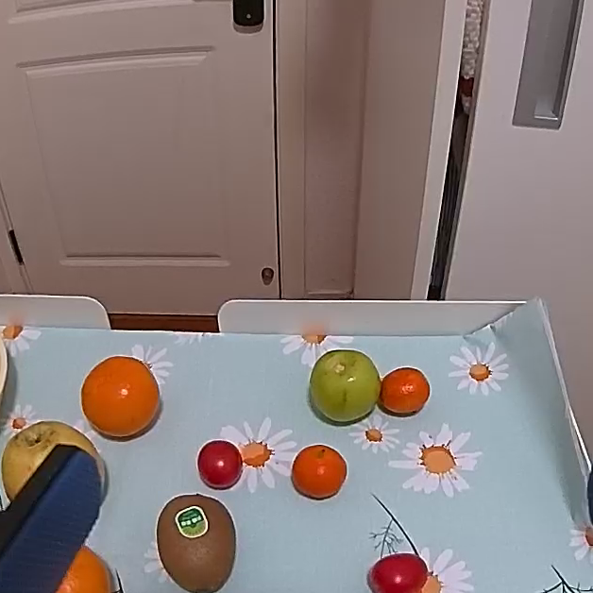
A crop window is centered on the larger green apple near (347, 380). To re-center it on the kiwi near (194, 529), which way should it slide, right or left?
left

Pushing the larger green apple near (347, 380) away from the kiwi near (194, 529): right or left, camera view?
right

